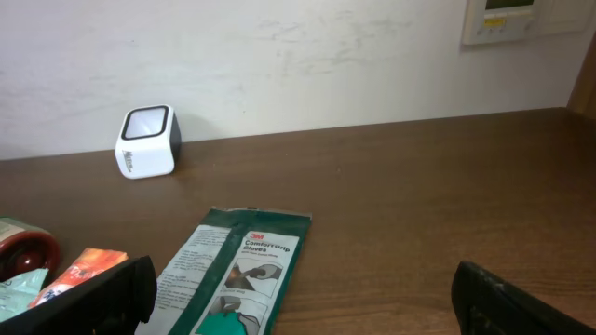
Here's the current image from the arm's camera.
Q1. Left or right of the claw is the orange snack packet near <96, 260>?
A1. Going by the photo, left.

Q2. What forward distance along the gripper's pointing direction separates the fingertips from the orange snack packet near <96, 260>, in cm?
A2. Roughly 17.0 cm ahead of the tips.

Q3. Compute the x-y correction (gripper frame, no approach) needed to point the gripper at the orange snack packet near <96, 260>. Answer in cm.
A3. Move the gripper 20.8 cm left and 14.7 cm down.

